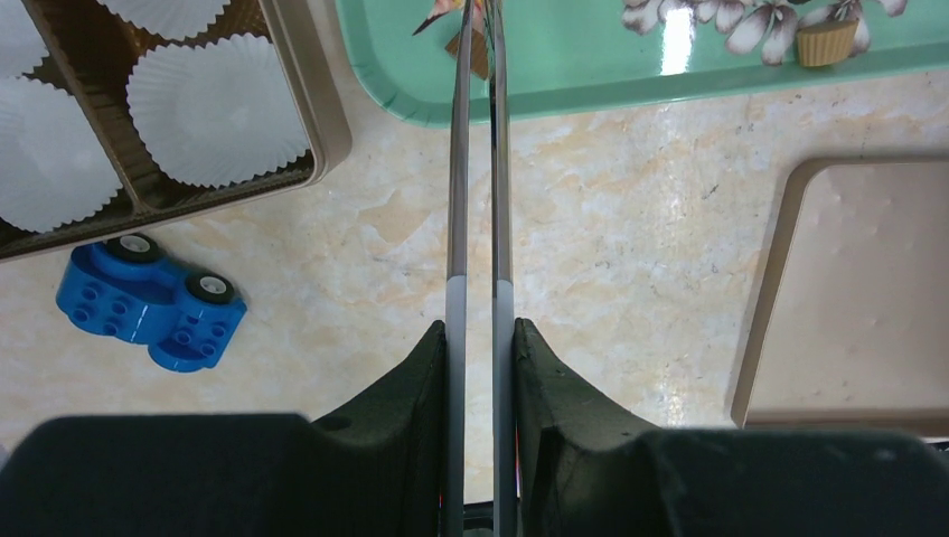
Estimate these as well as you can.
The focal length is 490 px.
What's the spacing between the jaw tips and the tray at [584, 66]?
6.8 in
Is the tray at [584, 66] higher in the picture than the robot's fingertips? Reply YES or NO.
YES
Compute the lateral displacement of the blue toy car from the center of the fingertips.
Left by 7.2 in
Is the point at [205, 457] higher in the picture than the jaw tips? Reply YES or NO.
NO
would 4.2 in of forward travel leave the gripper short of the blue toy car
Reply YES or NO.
NO
